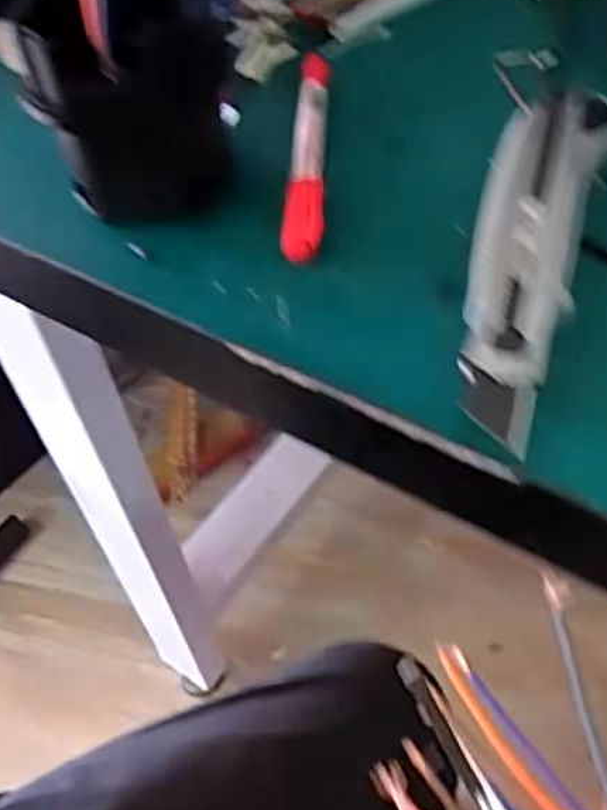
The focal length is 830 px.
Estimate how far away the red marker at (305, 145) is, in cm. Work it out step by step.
Edges: (323, 58), (297, 264)
True span across the line of sight ≈ 8.4 cm
Span in the image = √((323 - 297)² + (264 - 58)²) = 208 px
Depth = focal length · true span / span in the image = 830 · 8.4 / 208 = 33.5 cm
